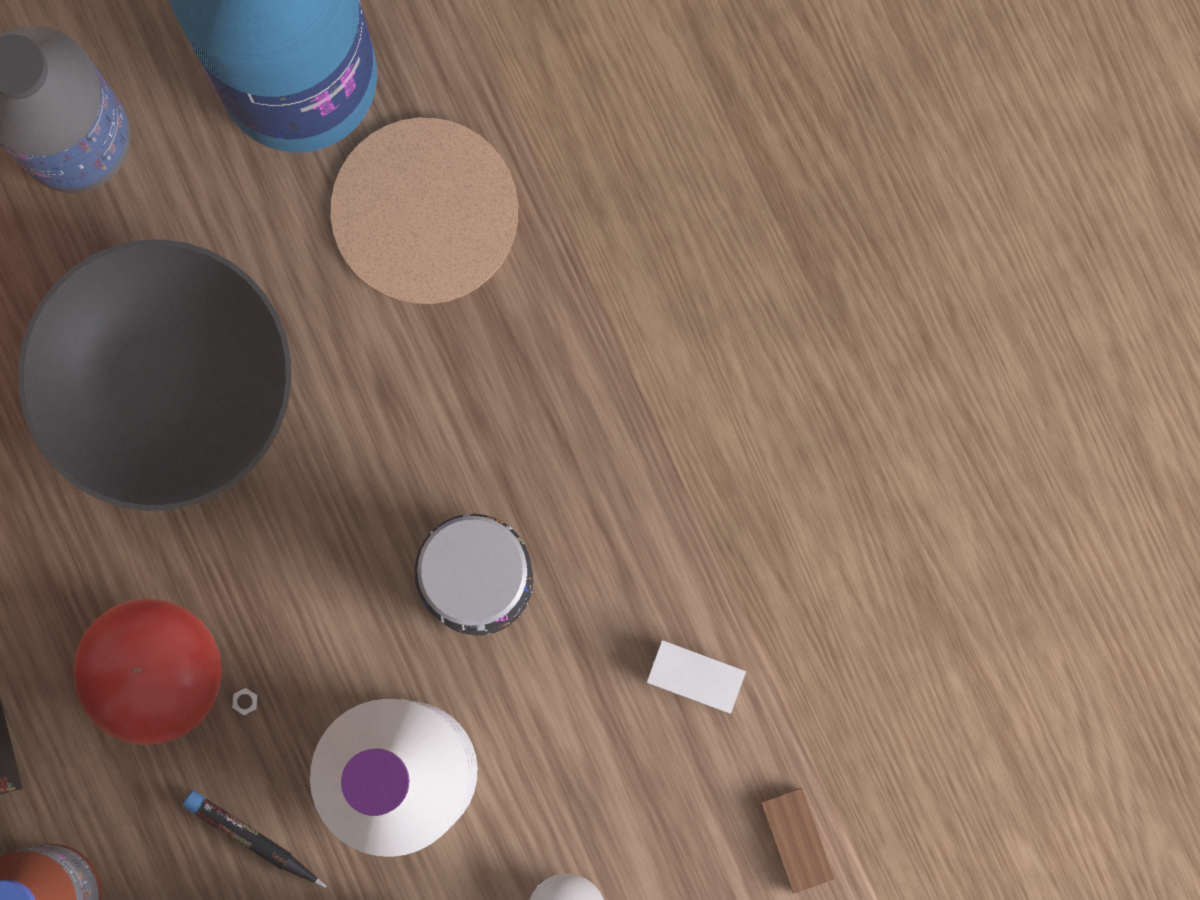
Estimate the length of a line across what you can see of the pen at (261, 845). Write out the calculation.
Physical span ≈ 8.9 cm
Endpoints: (186, 797), (325, 886)
Span in the image = √((325 − 186)² + (886 − 797)²) = 165 px
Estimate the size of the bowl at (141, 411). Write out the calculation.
Physical span ≈ 14.5 cm
Endpoints: (111, 503), (197, 246)
Span in the image = √((197 − 111)² + (503 − 246)²) = 271 px
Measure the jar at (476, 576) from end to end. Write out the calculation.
Physical span ≈ 6.4 cm
Endpoints: (431, 531), (518, 617)
Span in the image = √((518 − 431)² + (617 − 531)²) = 122 px
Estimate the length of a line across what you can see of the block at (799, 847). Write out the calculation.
Physical span ≈ 5.1 cm
Endpoints: (781, 795), (813, 886)
Span in the image = √((813 − 781)² + (886 − 795)²) = 96 px
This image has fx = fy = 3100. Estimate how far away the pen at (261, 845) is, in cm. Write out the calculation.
Distance = focal length × physical span / span in the image = 3100 × 8.9 / 165 = 167.2 cm
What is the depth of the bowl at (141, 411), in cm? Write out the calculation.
Distance = focal length × physical span / span in the image = 3100 × 14.5 / 271 = 165.9 cm
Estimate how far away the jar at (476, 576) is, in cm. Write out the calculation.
Distance = focal length × physical span / span in the image = 3100 × 6.4 / 122 = 162.6 cm
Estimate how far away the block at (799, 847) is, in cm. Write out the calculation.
Distance = focal length × physical span / span in the image = 3100 × 5.1 / 96 = 164.7 cm
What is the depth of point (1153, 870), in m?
2.390
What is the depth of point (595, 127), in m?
2.434
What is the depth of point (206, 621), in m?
1.692
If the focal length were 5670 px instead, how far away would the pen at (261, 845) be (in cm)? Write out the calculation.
Distance = focal length × physical span / span in the image = 5670 × 8.9 / 165 = 305.8 cm
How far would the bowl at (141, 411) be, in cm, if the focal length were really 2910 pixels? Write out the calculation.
Distance = focal length × physical span / span in the image = 2910 × 14.5 / 271 = 155.7 cm
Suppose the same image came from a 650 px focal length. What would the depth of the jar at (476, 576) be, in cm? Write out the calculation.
Distance = focal length × physical span / span in the image = 650 × 6.4 / 122 = 34.1 cm
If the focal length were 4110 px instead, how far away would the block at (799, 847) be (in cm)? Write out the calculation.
Distance = focal length × physical span / span in the image = 4110 × 5.1 / 96 = 218.3 cm
